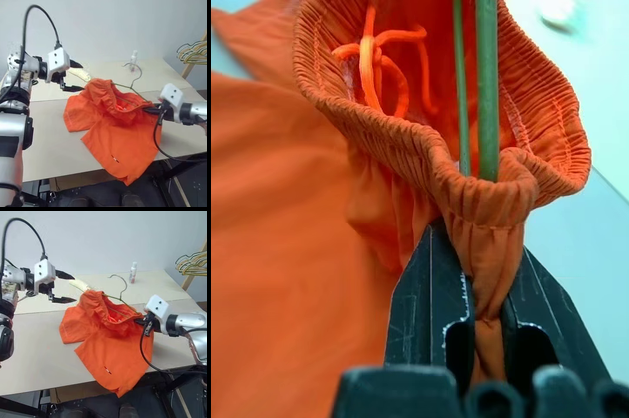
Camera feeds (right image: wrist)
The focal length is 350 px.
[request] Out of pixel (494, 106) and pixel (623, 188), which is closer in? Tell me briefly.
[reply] Pixel (494, 106), I think.
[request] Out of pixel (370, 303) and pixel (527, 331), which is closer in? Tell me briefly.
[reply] Pixel (527, 331), I think.
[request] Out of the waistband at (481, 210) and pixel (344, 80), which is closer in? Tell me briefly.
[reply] The waistband at (481, 210), I think.
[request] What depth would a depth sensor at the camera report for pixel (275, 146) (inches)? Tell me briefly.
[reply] Around 9.5 inches.
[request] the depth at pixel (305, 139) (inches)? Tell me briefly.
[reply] Depth: 9.8 inches.
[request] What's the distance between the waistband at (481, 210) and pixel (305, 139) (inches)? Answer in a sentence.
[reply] The distance is about 8.3 inches.
